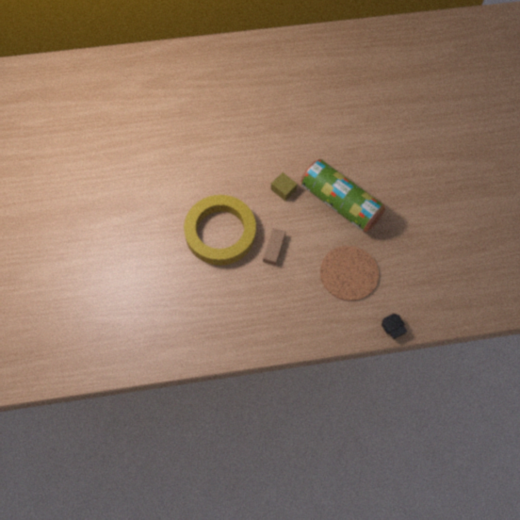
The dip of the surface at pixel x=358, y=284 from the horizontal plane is 0°.
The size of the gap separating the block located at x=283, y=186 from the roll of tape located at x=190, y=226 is 0.057 metres.
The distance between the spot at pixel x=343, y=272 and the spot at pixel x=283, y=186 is 0.171 metres.
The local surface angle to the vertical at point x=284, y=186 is 89°.
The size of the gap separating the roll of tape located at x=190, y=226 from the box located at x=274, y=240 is 0.023 metres.
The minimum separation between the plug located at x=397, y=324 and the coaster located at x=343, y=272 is 0.044 metres.
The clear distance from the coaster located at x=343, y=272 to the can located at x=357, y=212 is 0.026 metres.
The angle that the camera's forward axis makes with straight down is 23°.
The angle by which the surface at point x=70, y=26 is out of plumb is 0°.
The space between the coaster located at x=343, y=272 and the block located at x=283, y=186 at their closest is 0.114 metres.
